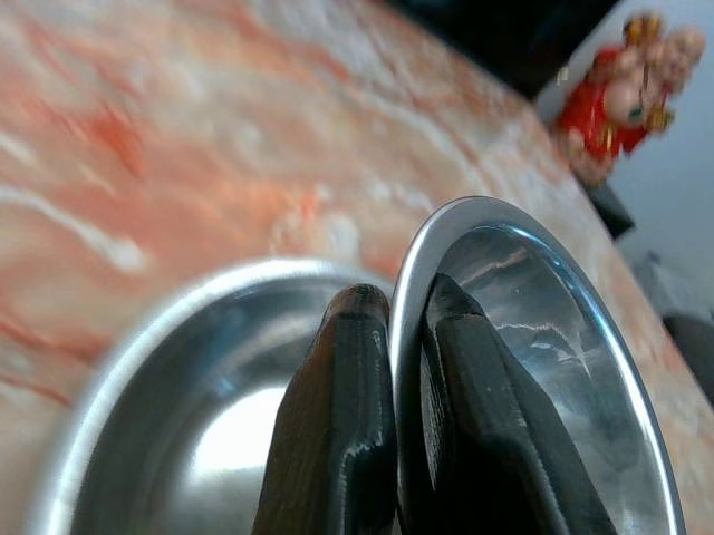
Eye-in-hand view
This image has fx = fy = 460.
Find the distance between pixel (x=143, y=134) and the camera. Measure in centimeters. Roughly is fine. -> 24 centimeters
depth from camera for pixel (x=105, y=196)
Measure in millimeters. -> 201 millimeters
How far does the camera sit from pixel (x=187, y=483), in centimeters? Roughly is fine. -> 14 centimeters
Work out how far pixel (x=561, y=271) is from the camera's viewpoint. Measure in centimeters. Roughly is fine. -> 15 centimeters
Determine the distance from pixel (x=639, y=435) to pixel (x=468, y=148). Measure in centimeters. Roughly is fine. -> 39 centimeters
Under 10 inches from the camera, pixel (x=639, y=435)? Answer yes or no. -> yes
